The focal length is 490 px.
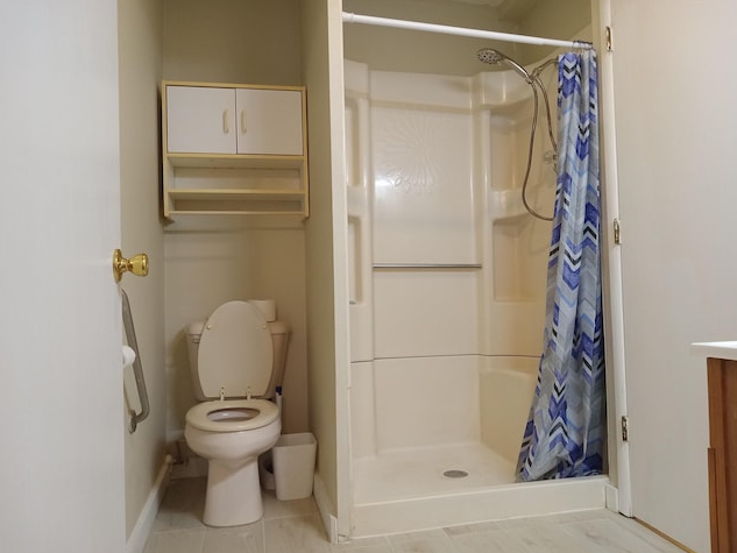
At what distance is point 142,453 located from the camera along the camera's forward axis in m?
1.91

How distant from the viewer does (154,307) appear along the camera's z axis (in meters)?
2.28

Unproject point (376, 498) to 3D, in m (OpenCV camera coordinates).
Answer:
(0.03, 0.90, 1.97)

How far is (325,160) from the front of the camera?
1995 millimetres

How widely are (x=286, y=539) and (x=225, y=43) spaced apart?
2497mm

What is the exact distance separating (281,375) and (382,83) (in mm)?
1685

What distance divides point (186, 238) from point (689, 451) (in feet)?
7.97

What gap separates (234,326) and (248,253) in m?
0.47

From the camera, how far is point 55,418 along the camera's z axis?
601 millimetres

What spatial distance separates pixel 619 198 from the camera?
1.95 metres

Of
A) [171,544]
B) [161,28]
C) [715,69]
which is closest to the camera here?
[715,69]

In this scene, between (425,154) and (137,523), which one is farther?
(425,154)

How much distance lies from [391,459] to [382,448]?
0.08 metres

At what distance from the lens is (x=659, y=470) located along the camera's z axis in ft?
5.88

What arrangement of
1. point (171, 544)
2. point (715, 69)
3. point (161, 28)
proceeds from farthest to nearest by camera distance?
point (161, 28)
point (171, 544)
point (715, 69)

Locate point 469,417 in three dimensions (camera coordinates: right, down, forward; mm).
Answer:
(577, 802, 2781)

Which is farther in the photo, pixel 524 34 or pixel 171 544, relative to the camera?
pixel 524 34

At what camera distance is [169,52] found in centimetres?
264

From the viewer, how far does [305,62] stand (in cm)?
253

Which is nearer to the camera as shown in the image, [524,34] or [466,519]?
[466,519]

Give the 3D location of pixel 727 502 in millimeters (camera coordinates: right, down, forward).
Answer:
(649, 409, 884)

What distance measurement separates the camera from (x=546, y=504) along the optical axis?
1995mm

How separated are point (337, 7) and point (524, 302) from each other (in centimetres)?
178
